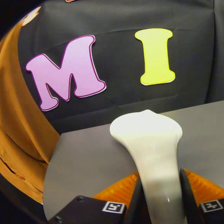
Q1. Compute the depth of the surface at (205, 126) in camera coordinates.
A1. 18.5 centimetres

Q2. Determine whether the surface at (212, 75) or the surface at (136, 200) is closer to the camera.
A2. the surface at (136, 200)

Q3. Guess how far the surface at (176, 83) is from the lens.
A3. 57.9 centimetres

Q4. how far apart the surface at (106, 94) and the surface at (205, 126)
A4. 48.3 centimetres

